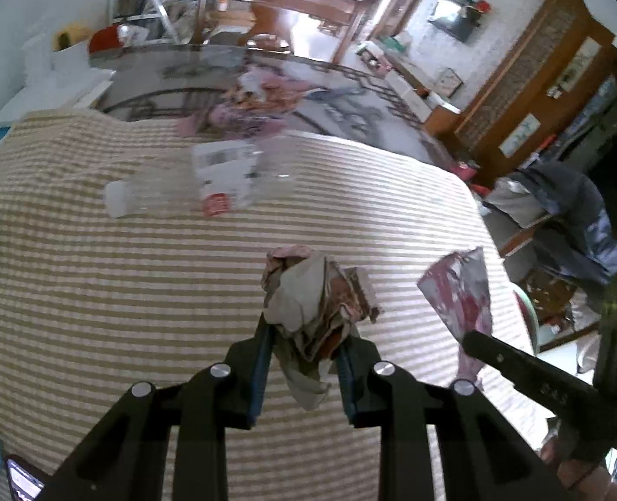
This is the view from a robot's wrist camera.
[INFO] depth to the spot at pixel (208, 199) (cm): 20.9
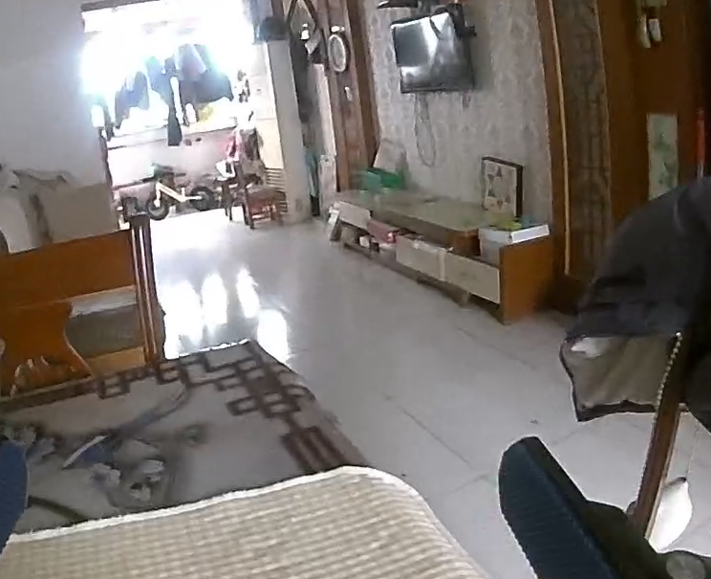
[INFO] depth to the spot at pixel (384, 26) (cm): 369.3
